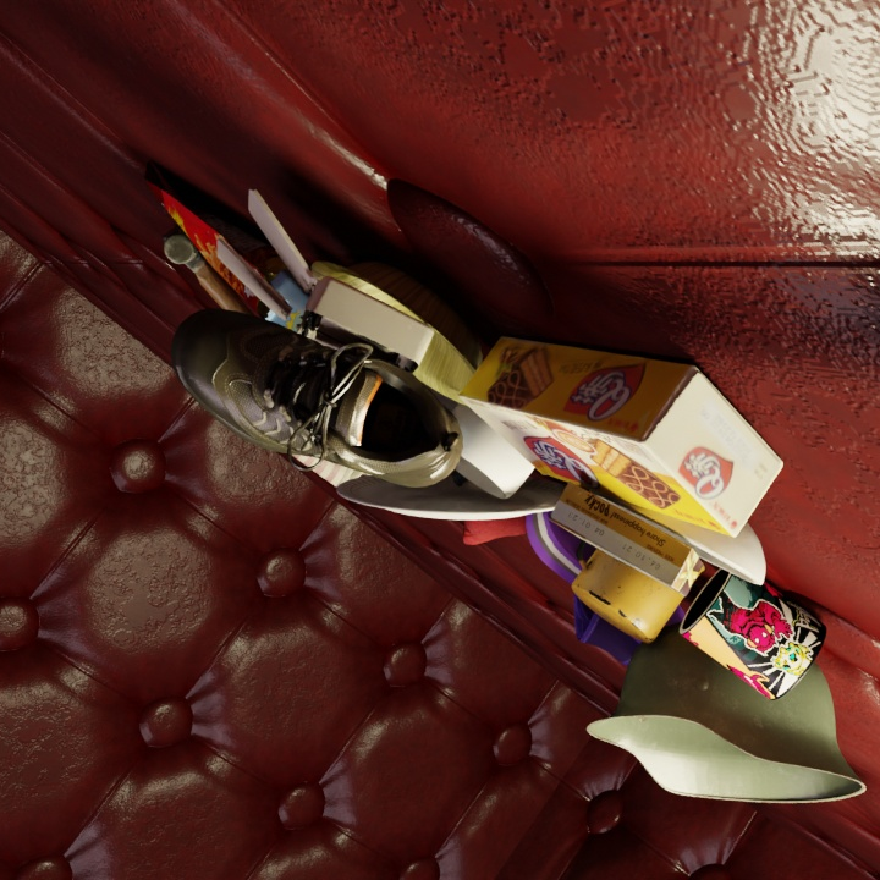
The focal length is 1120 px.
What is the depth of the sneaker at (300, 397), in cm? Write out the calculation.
Edge pixels: (171, 357), (461, 434)
True size across the view ≈ 22.1 cm
Apparent size = √((461 − 171)² + (434 − 357)²) = 300 px
Distance = focal length × true size ÷ apparent size = 1120 × 22.1 ÷ 300 = 82.5 cm
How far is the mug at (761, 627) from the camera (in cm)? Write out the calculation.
Edge pixels: (697, 589), (808, 670)
True size across the view ≈ 12.3 cm
Apparent size = √((808 − 697)² + (670 − 589)²) = 137 px
Distance = focal length × true size ÷ apparent size = 1120 × 12.3 ÷ 137 = 100.6 cm
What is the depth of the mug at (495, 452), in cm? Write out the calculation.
Edge pixels: (451, 403), (532, 473)
True size across the view ≈ 10.2 cm
Apparent size = √((532 − 451)² + (473 − 403)²) = 107 px
Distance = focal length × true size ÷ apparent size = 1120 × 10.2 ÷ 107 = 106.8 cm
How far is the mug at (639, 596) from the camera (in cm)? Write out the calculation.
Edge pixels: (584, 564), (671, 617)
True size across the view ≈ 9.9 cm
Apparent size = √((671 − 584)² + (617 − 564)²) = 102 px
Distance = focal length × true size ÷ apparent size = 1120 × 9.9 ÷ 102 = 108.7 cm
